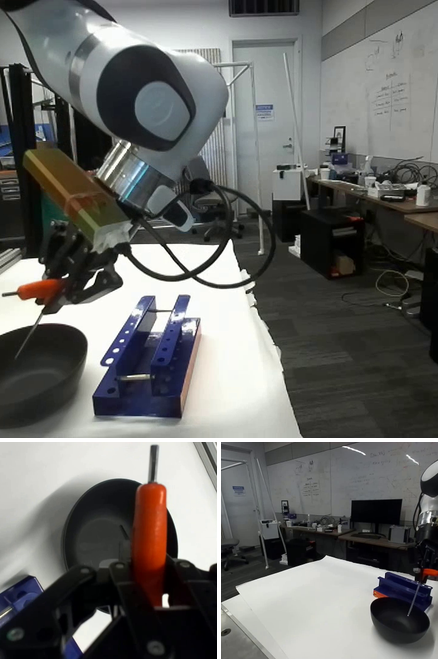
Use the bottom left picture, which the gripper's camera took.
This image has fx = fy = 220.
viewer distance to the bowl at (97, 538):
33cm.
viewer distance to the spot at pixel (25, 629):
8cm.
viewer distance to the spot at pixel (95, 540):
33cm.
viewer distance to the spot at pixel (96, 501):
31cm.
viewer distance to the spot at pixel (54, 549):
30cm.
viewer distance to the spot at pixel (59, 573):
30cm.
